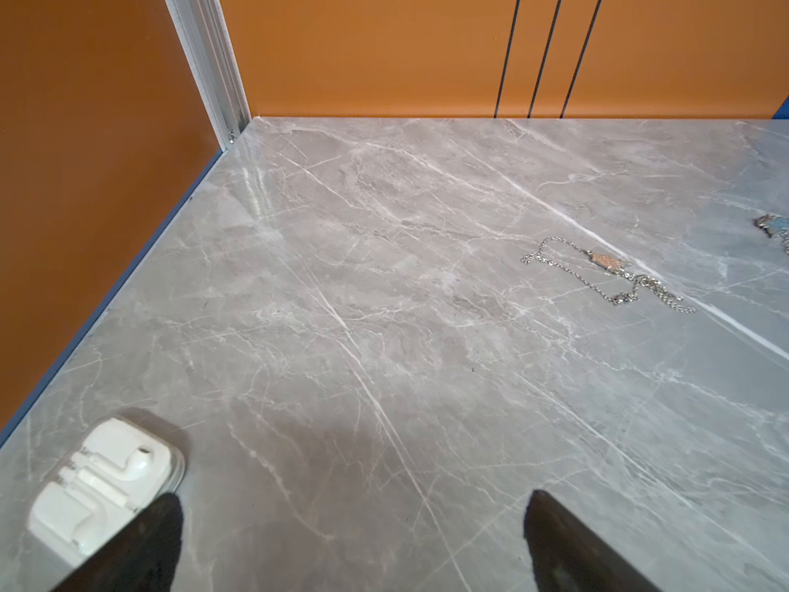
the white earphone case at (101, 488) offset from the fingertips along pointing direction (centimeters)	5.8
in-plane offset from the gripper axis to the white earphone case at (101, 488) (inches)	left by 5.0 / down by 2.6
